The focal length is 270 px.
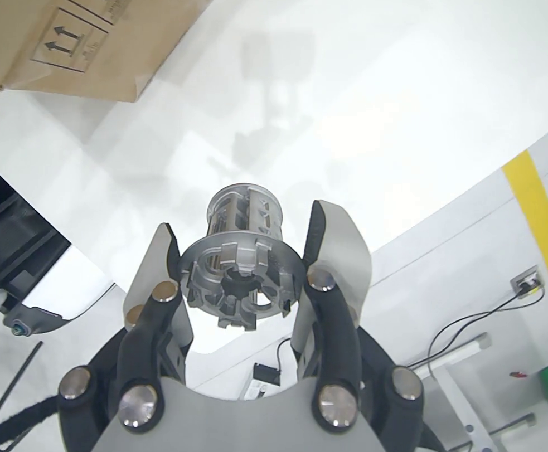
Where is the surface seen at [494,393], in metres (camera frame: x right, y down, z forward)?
(1.027, 0.784, 1.297)

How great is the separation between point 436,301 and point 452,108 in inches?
40.07

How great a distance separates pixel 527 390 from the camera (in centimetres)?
130.3

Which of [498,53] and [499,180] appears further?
[499,180]

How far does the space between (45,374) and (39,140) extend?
1.56m

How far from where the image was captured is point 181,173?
0.30m

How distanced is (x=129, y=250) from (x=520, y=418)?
6.612ft

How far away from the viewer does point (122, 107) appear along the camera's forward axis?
27.4cm

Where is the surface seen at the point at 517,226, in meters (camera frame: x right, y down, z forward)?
(0.862, 0.006, 0.985)

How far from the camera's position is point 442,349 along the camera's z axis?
118.7 centimetres

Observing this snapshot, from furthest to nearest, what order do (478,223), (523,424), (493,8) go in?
(523,424), (478,223), (493,8)

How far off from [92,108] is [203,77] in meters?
0.13

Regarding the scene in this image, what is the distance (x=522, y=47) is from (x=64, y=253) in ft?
3.07

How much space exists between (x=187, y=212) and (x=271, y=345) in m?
0.96

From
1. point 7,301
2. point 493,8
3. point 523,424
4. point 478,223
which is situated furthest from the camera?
point 523,424

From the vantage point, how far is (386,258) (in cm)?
101.1

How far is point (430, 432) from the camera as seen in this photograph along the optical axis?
1.20 metres

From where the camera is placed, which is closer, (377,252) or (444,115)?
(444,115)

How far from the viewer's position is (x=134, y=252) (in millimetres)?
340

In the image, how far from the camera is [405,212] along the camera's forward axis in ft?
1.04

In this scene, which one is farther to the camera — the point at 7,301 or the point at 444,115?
the point at 7,301

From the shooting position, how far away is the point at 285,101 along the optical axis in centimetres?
27.2

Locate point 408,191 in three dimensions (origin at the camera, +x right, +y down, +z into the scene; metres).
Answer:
(0.147, -0.035, 0.307)
